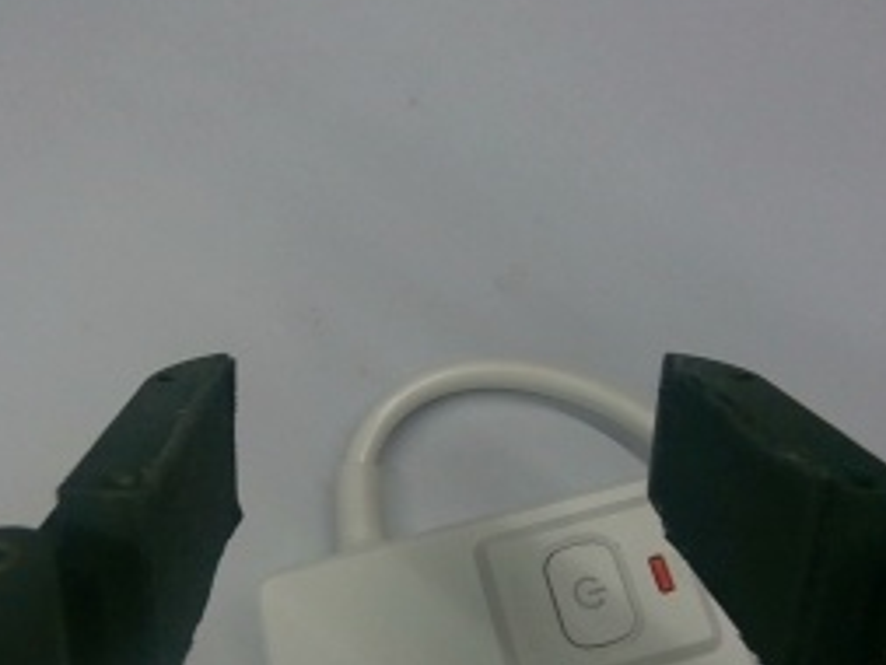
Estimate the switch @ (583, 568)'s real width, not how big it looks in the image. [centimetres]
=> It's about 1.3 centimetres across.
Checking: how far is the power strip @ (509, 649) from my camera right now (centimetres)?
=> That's 13.3 centimetres.
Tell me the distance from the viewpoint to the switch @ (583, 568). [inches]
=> The depth is 5.4 inches.
